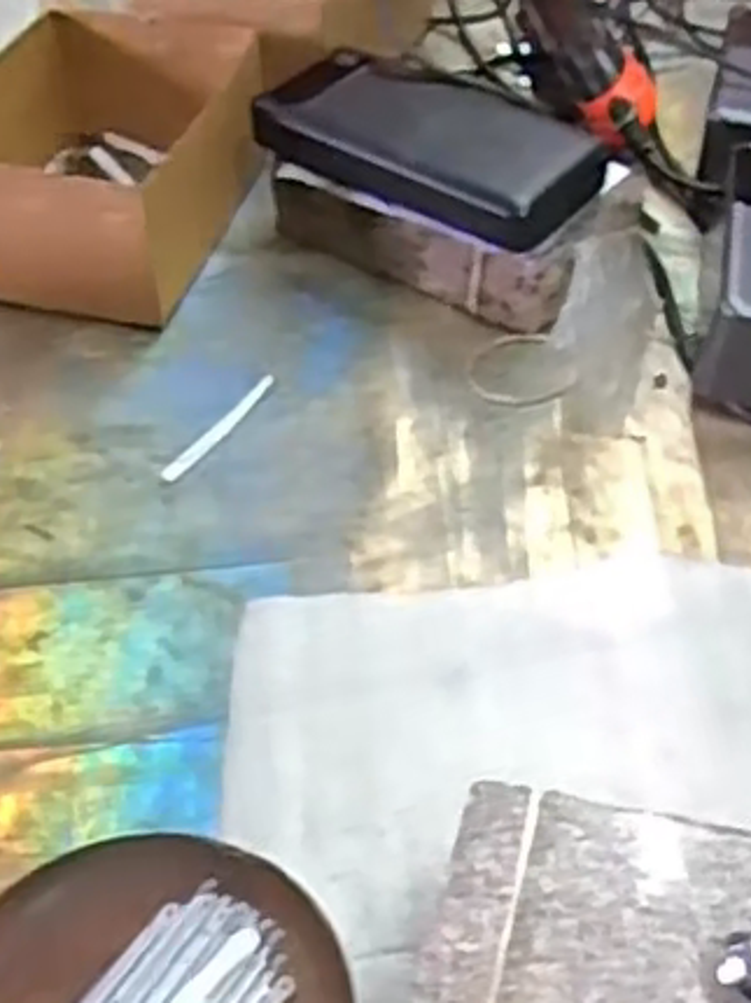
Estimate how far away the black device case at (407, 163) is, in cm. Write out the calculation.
Opposite edges: (276, 87), (583, 207)
Physical size ≈ 15.1 cm
Size in pixels = sqrt((583 - 276)^2 + (207 - 87)^2) = 330 px
Focal length ≈ 1330 px
Depth = focal length * physical size / size in pixels = 1330 * 15.1 / 330 = 60.9 cm
